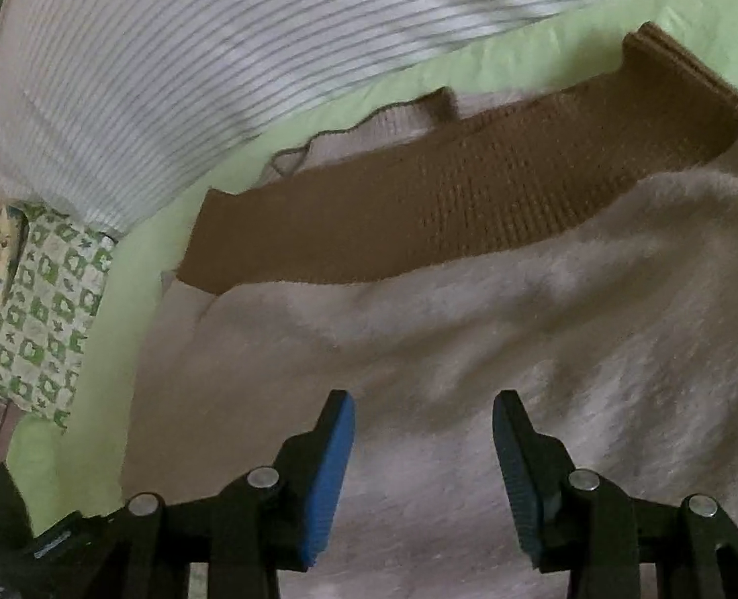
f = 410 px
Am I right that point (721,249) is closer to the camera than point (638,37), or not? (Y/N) Y
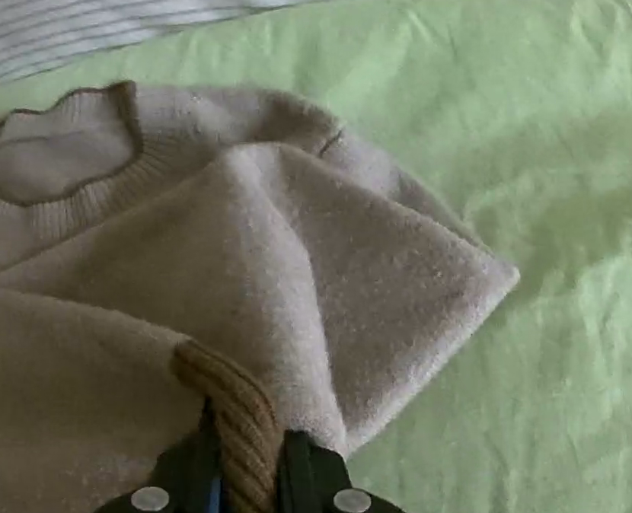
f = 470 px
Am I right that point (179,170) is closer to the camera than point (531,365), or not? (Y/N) N
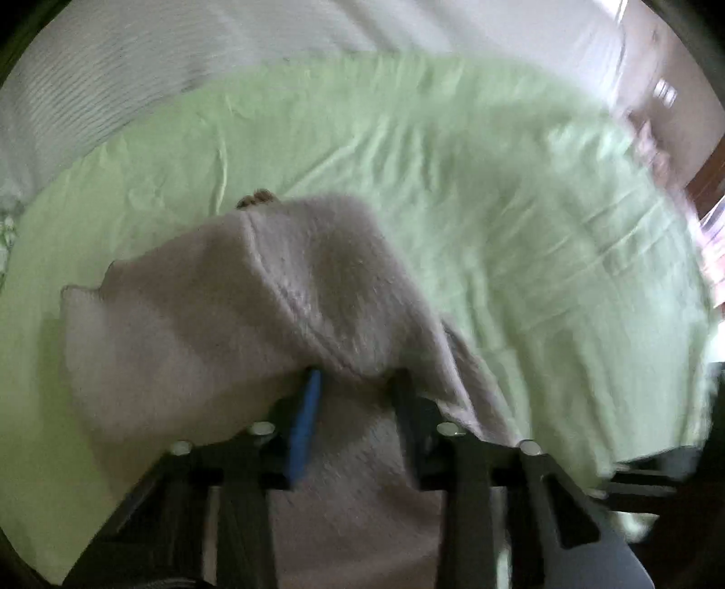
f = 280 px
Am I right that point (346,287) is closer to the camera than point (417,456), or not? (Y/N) N
